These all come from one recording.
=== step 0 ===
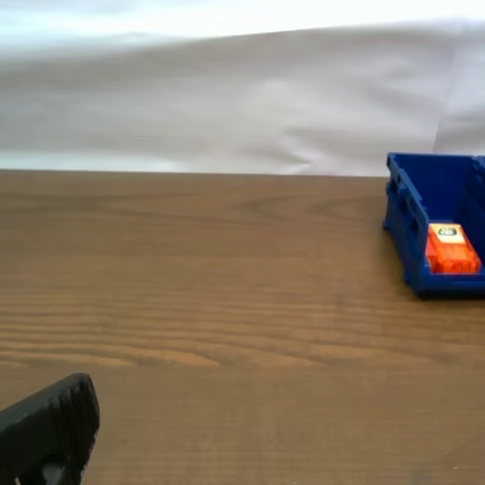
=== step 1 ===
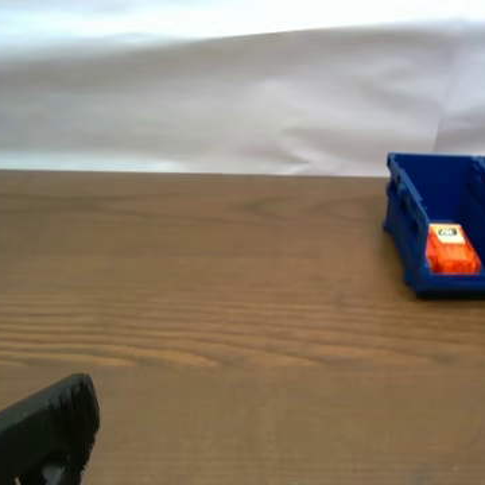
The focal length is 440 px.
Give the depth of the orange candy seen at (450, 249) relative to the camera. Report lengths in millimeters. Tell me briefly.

The depth is 401 millimeters.

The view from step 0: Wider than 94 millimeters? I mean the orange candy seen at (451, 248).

No.

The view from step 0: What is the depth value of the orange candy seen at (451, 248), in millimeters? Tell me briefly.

The orange candy seen at (451, 248) sits about 401 millimeters away.

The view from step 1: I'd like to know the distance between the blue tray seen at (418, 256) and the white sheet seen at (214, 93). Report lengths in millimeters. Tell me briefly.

Approximately 347 millimeters.

